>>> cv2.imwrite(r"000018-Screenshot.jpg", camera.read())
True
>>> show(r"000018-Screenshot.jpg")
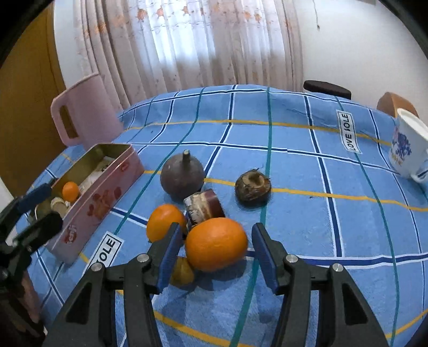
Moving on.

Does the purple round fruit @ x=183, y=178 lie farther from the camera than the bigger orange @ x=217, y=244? Yep.
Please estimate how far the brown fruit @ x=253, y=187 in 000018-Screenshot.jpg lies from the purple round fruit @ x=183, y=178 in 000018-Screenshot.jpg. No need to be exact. 69mm.
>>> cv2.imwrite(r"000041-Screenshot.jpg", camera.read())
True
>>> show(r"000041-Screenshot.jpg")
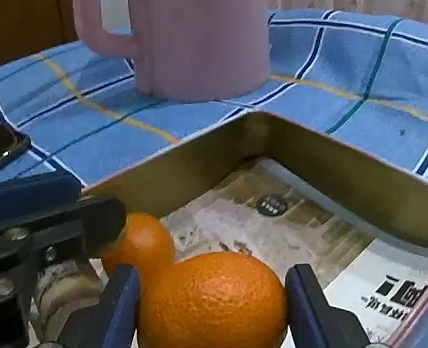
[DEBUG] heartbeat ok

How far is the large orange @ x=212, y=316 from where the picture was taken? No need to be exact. 99mm.
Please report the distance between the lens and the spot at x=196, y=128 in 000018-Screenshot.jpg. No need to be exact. 311mm.
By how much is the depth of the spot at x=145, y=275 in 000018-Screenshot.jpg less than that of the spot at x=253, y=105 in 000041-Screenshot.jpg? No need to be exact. 286mm.
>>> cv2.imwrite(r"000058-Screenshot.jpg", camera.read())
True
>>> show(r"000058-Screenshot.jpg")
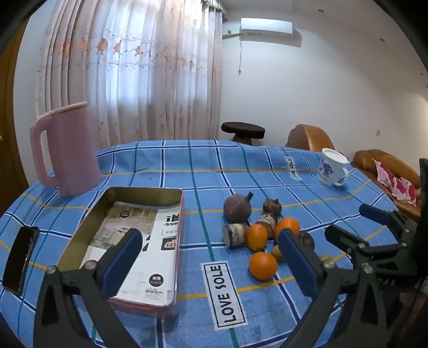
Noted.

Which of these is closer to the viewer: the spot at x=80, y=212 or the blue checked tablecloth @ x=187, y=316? The blue checked tablecloth @ x=187, y=316.
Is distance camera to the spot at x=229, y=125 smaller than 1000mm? Nope.
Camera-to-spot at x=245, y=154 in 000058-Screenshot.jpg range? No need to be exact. 461mm.
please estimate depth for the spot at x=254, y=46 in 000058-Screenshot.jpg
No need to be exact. 1797mm.
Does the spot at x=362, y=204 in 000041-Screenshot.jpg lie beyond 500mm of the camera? Nope.
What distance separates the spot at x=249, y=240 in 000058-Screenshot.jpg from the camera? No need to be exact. 219mm.
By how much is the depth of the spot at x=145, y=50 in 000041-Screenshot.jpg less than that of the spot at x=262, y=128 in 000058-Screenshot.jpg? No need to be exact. 1717mm.
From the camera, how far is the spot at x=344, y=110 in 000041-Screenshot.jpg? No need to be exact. 332mm.
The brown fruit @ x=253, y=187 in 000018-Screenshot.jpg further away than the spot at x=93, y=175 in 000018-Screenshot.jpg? Nope.
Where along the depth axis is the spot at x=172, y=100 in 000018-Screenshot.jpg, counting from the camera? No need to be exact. 363mm.
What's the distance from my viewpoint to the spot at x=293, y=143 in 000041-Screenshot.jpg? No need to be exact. 240mm.
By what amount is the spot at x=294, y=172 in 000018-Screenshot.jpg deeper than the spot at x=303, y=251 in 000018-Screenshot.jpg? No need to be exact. 70mm.
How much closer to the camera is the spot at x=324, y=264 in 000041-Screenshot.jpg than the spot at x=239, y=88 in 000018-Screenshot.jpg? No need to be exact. 105mm.
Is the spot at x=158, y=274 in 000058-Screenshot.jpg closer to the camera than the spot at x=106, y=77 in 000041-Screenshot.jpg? Yep.
